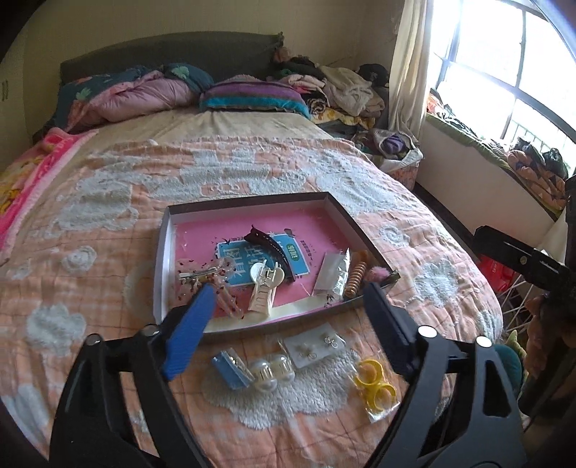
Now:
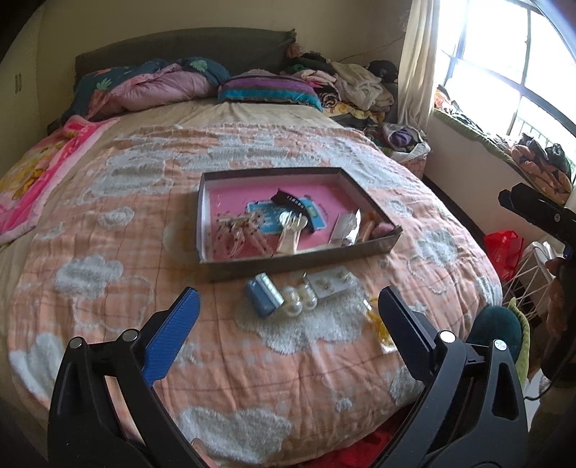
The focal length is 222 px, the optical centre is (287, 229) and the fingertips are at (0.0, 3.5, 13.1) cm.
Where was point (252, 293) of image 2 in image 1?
[218, 371]
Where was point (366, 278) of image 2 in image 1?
[355, 335]
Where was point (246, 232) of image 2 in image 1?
[211, 288]
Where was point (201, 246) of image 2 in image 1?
[160, 306]
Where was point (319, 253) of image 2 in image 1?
[299, 317]
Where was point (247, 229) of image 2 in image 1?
[212, 285]
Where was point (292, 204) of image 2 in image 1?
[269, 245]
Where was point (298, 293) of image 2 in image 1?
[272, 369]
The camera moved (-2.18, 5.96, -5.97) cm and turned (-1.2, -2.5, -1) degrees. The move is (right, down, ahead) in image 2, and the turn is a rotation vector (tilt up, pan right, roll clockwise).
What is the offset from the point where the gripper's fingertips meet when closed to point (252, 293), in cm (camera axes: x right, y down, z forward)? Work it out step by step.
Match in image 1: (218, 371)
Lens distortion: too large to triangulate
Depth: about 23.8 cm
Right of the camera: about -3.8 cm
Down from the camera: about 7.1 cm
Offset = (right, down, depth) - fingertips = (-3.8, 7.1, 23.8) - (0.0, 3.5, 13.1) = (-3.8, 3.6, 10.7) cm
Between the fingers? no
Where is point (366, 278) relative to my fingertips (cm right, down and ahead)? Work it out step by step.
Match in image 1: (355, 335)
Lens distortion: too large to triangulate
Depth: about 31.0 cm
Right of the camera: about 11.7 cm
Down from the camera: about 7.3 cm
Offset = (right, down, depth) - fingertips = (11.7, 7.3, 31.0) - (0.0, 3.5, 13.1) = (11.7, 3.8, 17.9) cm
Between the fingers? no
